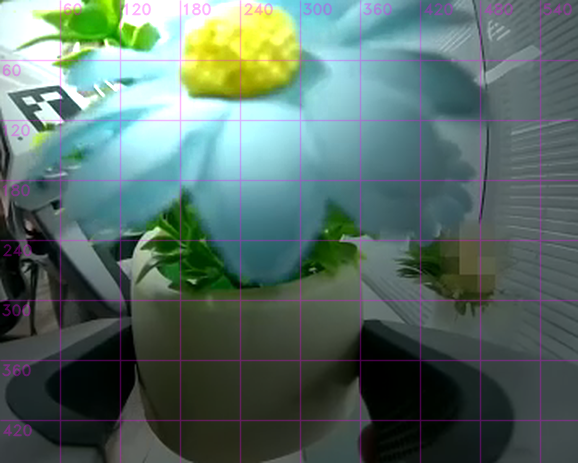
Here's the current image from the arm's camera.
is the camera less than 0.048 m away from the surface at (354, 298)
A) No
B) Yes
A
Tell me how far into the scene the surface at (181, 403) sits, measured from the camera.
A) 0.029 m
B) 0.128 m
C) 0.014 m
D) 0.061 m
D
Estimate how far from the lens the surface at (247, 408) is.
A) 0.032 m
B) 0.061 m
B
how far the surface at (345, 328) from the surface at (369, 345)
0.013 m
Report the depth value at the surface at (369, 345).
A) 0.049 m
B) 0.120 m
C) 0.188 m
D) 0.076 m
D
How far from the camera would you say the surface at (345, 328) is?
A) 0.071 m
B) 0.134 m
A
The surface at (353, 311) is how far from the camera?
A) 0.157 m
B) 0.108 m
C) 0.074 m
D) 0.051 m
C
